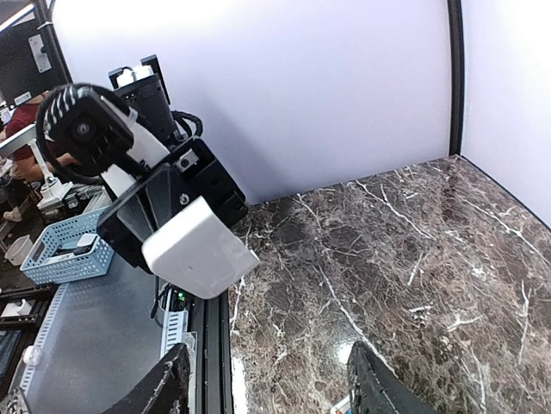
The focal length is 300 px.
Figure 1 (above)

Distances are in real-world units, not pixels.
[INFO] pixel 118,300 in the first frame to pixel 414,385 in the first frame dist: 23.4in
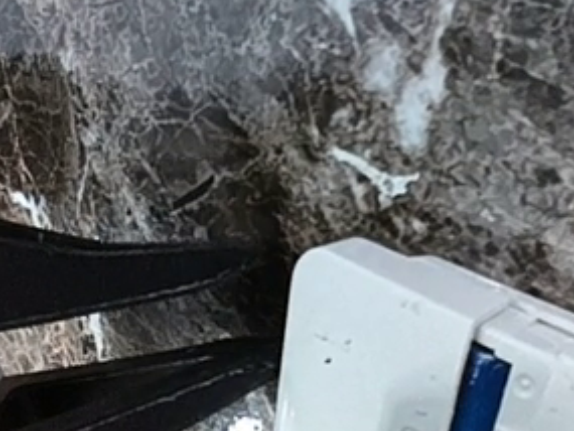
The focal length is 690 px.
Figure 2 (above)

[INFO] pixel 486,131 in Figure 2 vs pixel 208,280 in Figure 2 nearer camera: pixel 486,131 in Figure 2
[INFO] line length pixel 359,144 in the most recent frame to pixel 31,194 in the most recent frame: 5.3in
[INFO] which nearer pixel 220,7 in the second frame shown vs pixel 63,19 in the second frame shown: pixel 220,7 in the second frame shown
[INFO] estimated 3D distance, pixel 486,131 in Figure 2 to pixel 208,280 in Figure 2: 2.2in
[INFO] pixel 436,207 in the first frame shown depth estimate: 23.7in
